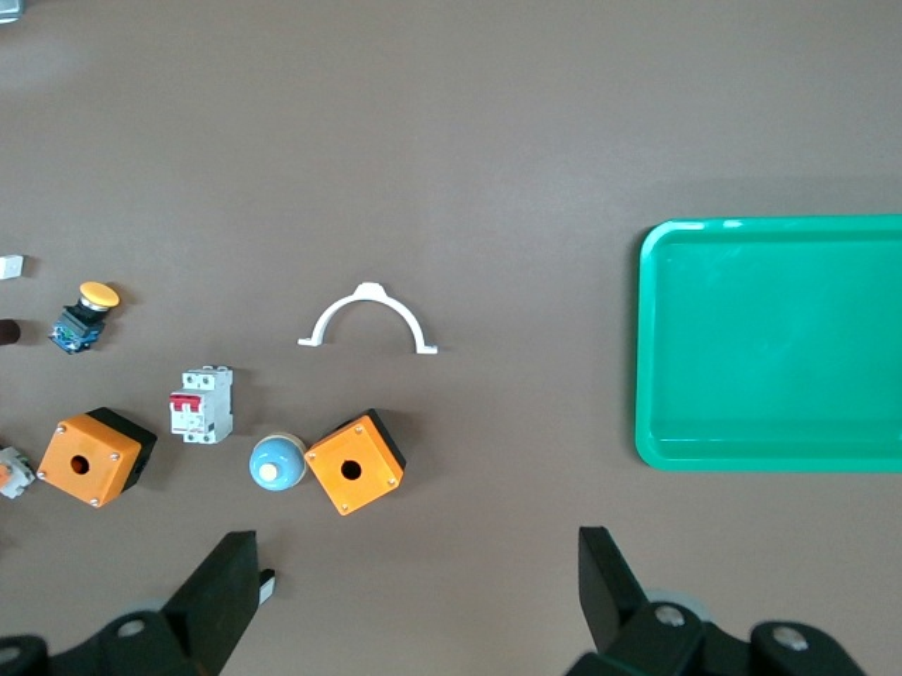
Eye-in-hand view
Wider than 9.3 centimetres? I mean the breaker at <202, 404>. No.
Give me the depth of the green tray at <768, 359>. Close to 58.0 centimetres.
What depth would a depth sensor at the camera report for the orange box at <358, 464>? I'd say 56.5 centimetres.
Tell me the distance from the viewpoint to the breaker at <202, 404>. About 56.1 centimetres from the camera.
